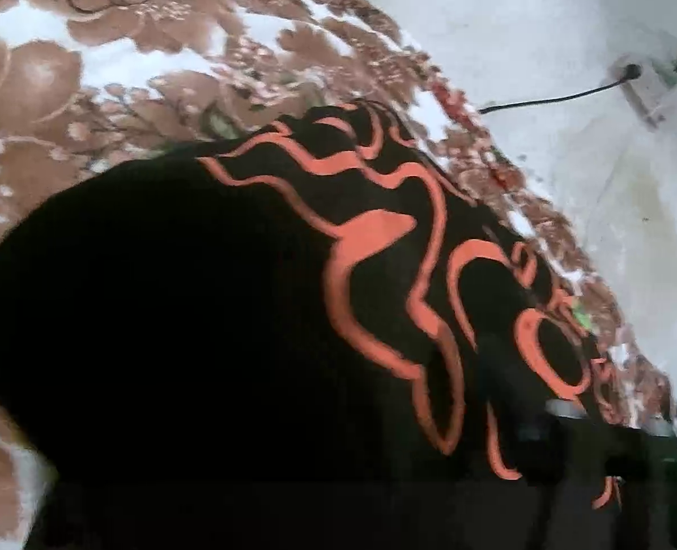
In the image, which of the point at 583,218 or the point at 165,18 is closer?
the point at 165,18

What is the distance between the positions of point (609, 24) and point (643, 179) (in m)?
0.380

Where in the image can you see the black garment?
(215, 342)

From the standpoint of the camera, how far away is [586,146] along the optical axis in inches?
23.27

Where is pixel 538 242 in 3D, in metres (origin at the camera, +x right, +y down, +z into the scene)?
(0.379, -0.058, 0.582)

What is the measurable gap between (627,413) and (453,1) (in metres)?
1.051

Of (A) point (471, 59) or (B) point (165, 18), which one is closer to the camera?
(B) point (165, 18)

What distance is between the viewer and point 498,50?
0.580 meters

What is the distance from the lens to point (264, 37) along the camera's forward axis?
0.741ft

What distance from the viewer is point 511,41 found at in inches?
21.96

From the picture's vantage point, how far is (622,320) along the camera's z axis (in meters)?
0.647

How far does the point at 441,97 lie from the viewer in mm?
558

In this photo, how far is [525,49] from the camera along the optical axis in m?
0.553

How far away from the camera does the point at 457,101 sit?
603mm

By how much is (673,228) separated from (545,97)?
48.2 centimetres

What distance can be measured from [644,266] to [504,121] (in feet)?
1.737

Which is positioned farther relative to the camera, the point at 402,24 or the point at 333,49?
the point at 402,24

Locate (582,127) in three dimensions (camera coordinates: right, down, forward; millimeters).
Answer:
(533, -323, 577)
